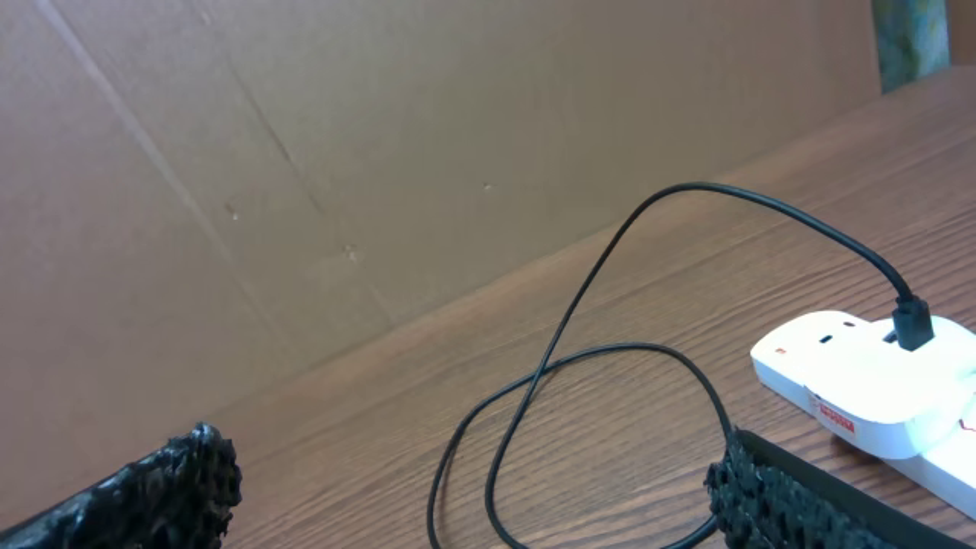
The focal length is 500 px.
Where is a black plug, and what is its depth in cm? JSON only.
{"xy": [912, 319], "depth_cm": 22.3}
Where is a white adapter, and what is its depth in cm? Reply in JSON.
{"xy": [886, 394], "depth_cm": 21.6}
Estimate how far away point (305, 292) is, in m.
0.639
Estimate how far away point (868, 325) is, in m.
0.284
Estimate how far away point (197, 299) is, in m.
0.639
